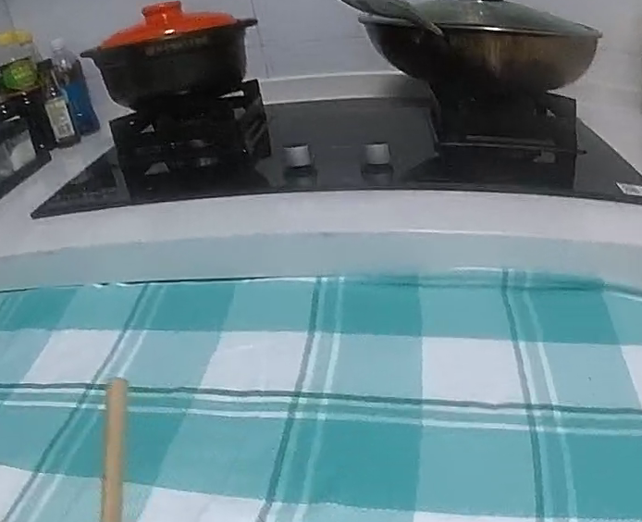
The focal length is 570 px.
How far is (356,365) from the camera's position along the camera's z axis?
0.43 meters

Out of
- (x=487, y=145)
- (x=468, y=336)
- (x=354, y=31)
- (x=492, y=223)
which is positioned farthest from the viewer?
(x=354, y=31)

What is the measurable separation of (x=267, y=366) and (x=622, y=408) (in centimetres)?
27.9

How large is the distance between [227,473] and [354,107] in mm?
686

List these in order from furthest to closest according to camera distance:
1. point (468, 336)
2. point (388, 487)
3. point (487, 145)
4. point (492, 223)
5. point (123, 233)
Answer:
point (487, 145) → point (123, 233) → point (492, 223) → point (468, 336) → point (388, 487)

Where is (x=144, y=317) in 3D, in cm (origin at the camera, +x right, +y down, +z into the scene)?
(-16.3, 5.2, 51.0)

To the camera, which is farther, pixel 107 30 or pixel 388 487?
pixel 107 30

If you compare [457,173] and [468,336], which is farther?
[457,173]

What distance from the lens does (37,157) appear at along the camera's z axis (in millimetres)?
884

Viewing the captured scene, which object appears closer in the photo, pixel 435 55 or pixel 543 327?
pixel 543 327

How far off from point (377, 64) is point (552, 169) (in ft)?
1.56

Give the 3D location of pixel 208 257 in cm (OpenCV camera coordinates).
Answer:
(-10.8, -0.4, 54.4)

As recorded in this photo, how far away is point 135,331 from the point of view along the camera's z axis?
0.49m

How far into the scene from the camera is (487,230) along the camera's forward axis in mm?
504

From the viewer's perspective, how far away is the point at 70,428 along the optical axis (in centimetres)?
38.6

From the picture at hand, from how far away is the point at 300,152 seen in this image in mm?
636

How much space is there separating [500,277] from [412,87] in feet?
1.88

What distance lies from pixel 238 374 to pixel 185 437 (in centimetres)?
7.3

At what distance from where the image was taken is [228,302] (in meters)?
0.52

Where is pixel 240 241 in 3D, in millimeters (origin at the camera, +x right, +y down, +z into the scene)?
(-75, -19, 532)

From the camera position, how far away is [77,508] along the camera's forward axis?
318mm

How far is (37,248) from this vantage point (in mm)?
567

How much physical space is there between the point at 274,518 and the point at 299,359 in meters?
0.15
